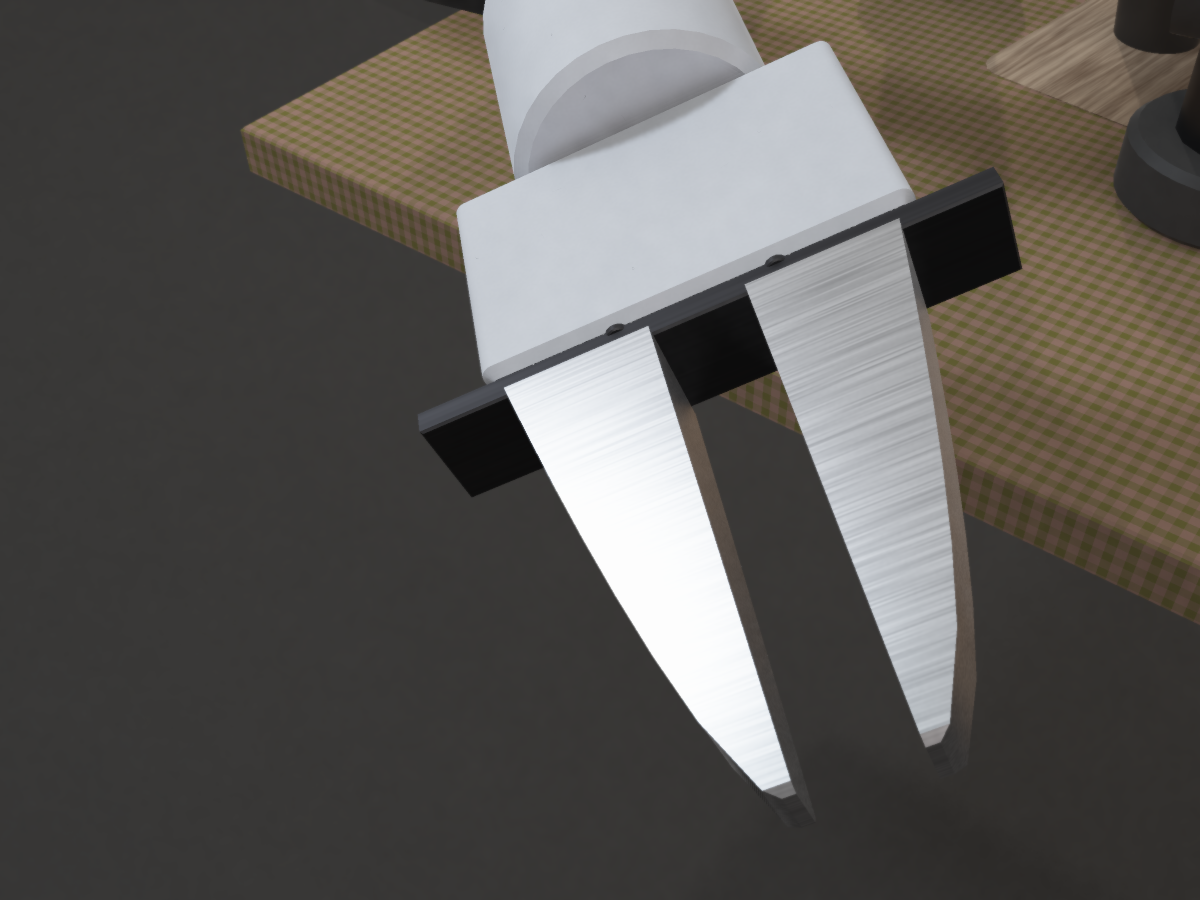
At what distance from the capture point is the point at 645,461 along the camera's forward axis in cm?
23.7

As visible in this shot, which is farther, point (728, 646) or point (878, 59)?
point (878, 59)

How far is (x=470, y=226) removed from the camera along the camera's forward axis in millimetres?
298

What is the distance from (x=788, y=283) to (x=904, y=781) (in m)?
1.05

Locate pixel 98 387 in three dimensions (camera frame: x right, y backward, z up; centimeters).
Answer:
(-62.5, -164.5, 7.8)

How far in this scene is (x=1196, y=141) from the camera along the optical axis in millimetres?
601

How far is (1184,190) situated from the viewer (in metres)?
0.59

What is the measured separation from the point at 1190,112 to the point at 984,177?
0.42 meters

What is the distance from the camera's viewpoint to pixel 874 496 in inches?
8.48

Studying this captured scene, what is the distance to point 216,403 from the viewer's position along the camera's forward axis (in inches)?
63.67

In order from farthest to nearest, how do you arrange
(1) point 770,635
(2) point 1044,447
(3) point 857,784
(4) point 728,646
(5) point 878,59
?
1. (1) point 770,635
2. (3) point 857,784
3. (5) point 878,59
4. (2) point 1044,447
5. (4) point 728,646

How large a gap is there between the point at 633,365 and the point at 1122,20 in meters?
0.62

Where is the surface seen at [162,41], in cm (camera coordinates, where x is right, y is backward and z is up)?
(-76.9, -232.2, 71.8)

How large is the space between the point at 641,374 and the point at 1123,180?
46.2 centimetres

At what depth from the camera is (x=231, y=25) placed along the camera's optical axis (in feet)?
7.75

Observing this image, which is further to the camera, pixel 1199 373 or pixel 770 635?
pixel 770 635

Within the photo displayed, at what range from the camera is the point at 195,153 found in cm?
204.5

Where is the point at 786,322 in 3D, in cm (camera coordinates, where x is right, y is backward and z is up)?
(3.4, -24.3, 2.3)

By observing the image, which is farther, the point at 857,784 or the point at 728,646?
the point at 857,784

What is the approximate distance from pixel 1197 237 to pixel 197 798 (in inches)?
38.72

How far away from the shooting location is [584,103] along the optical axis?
0.29 meters

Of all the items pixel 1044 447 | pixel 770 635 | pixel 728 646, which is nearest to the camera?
pixel 728 646

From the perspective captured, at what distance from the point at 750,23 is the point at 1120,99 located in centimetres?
21.5
